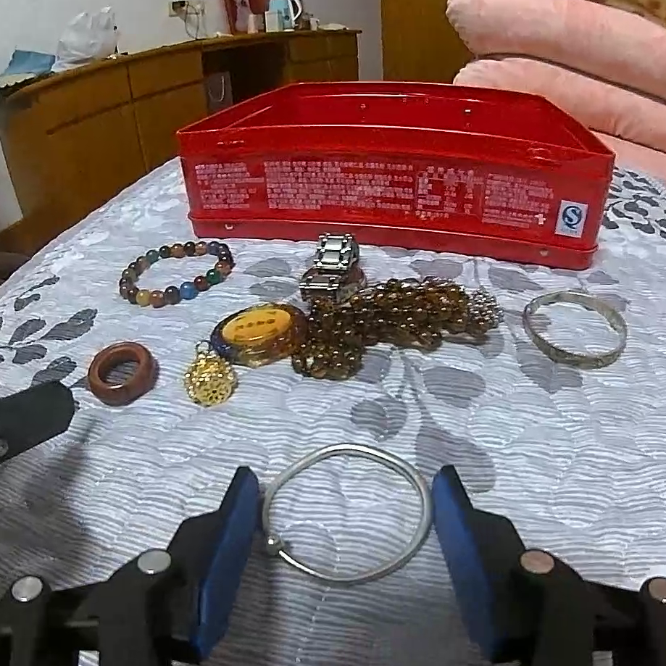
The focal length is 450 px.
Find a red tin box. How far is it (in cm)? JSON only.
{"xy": [443, 167], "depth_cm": 20.1}
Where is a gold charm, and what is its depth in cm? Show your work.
Pixel: (209, 380)
Edge pixels: (188, 394), (224, 360)
Size in pixels = sqrt((224 - 188)**2 + (394 - 360)**2) = 50 px
Physical size ~ 1.9 cm
Depth = focal length * physical size / size in pixels = 450 * 1.9 / 50 = 17.1 cm
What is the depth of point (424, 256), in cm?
23.0
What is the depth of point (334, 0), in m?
2.52
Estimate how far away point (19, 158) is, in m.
1.21
